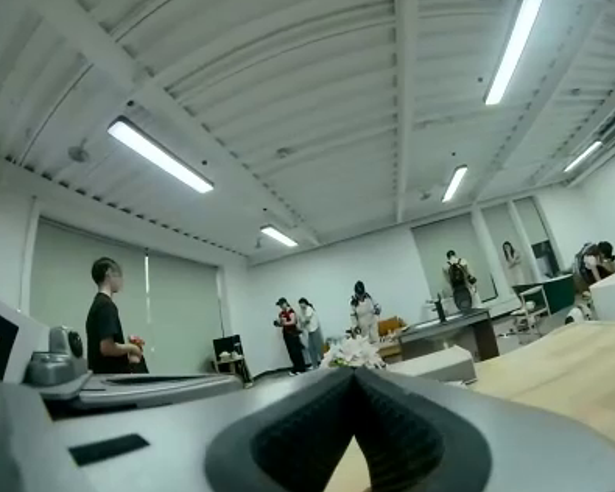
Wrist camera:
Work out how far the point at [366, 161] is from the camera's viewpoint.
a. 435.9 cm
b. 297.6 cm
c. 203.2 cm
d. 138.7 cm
b
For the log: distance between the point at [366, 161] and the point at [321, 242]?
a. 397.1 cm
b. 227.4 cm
b
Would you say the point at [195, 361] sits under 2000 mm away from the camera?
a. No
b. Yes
a
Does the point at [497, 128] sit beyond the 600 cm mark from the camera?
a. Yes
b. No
b
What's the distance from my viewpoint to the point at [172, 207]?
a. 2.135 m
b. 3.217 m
b
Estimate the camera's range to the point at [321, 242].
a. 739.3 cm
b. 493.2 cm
b
